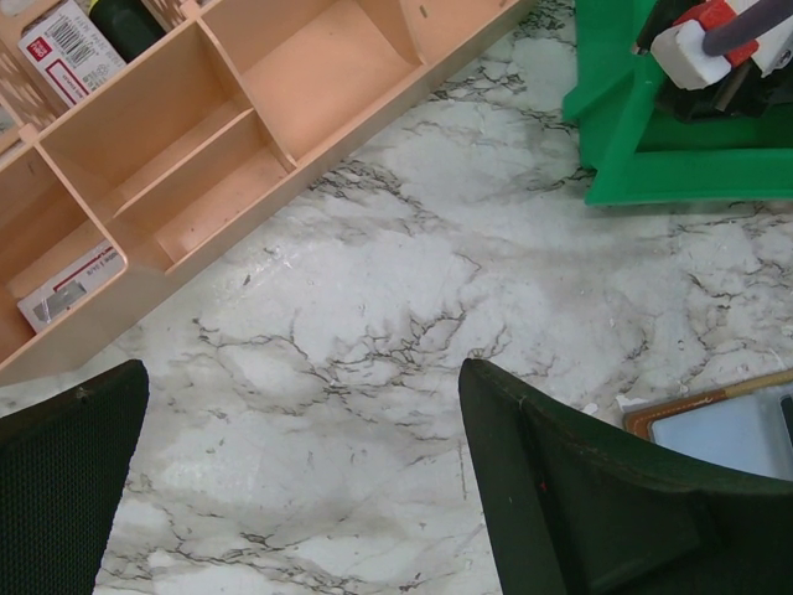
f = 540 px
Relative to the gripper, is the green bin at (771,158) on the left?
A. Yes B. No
B
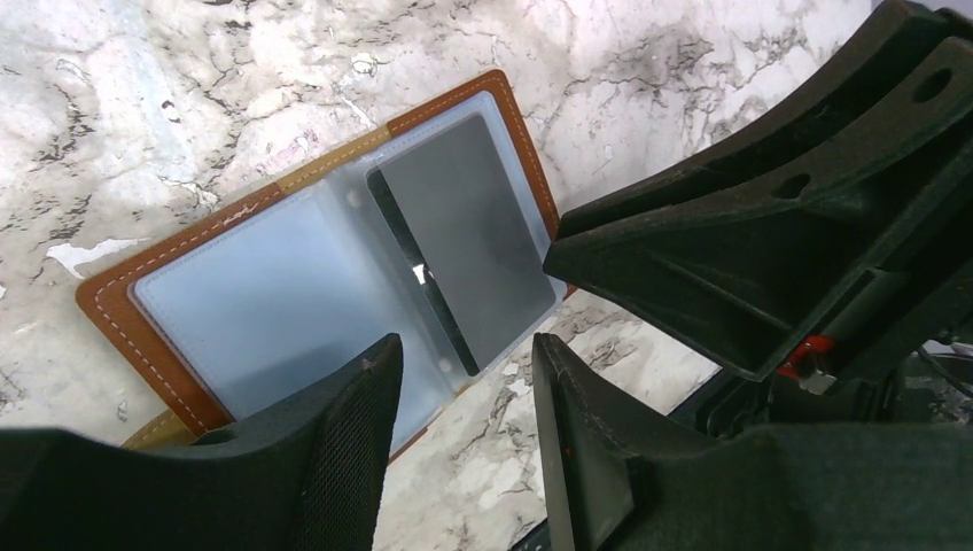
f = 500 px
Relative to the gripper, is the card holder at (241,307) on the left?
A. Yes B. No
A
